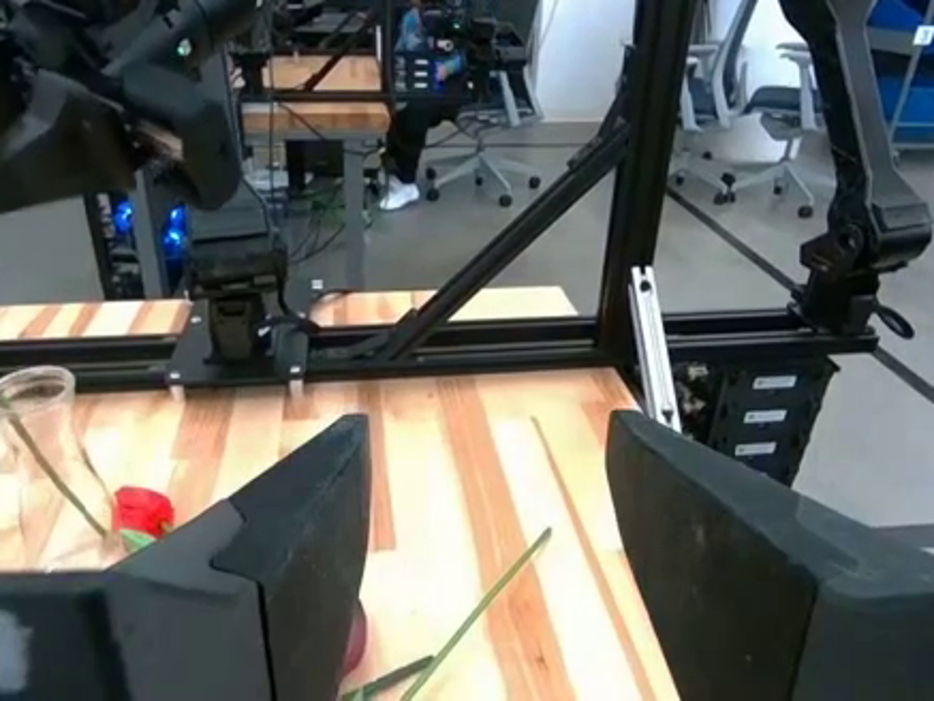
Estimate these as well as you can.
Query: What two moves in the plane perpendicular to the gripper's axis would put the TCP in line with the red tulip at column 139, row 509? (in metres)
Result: You'd move 0.206 metres left and 0.219 metres down.
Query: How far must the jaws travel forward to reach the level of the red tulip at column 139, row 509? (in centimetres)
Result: About 29.2 centimetres along the axis.
